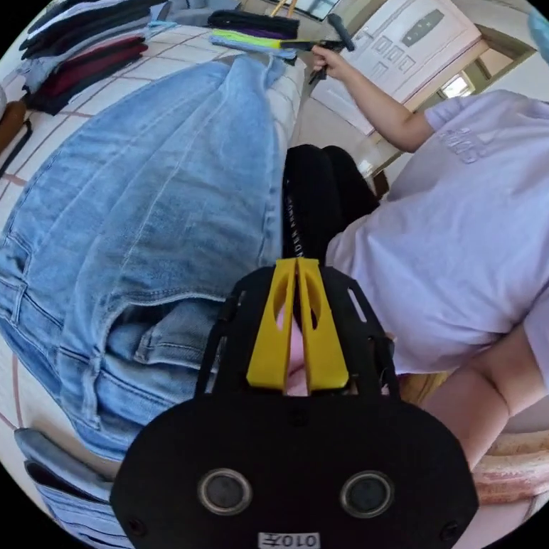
distance camera to point [375, 146] ... 2.149 metres
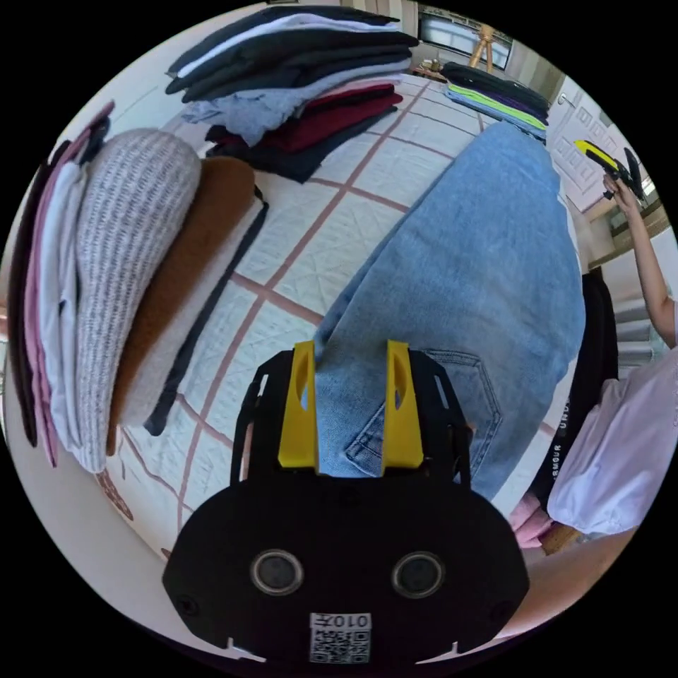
distance camera to point [217, 259] ... 0.201 metres
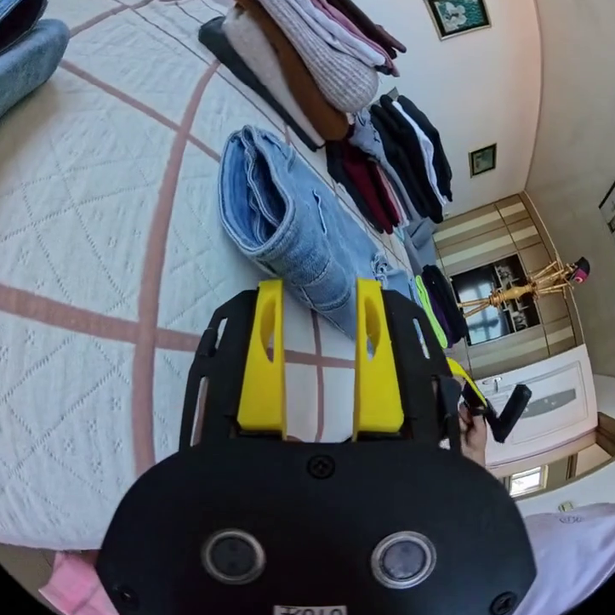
distance camera to point [200, 218] ... 0.189 metres
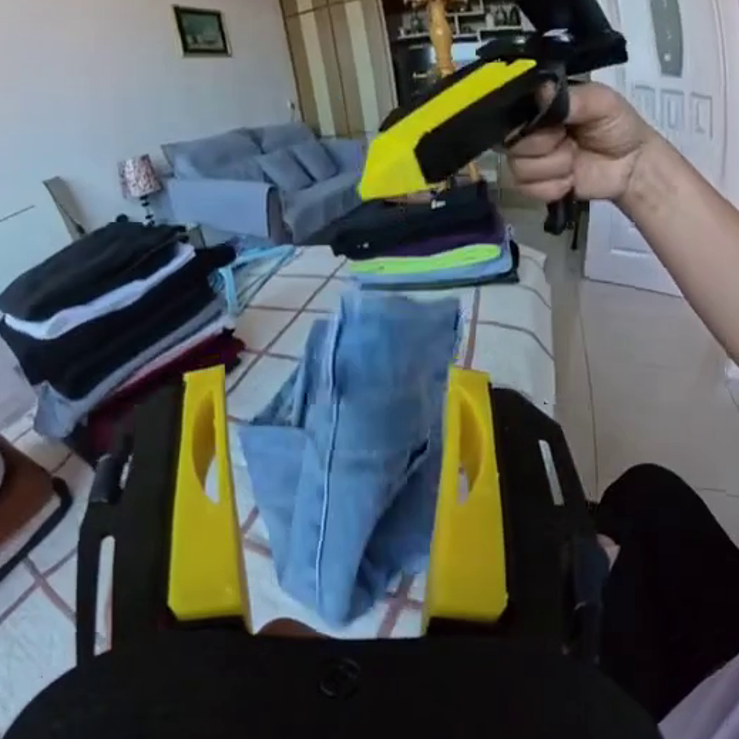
distance camera to point [657, 511] ... 0.451 metres
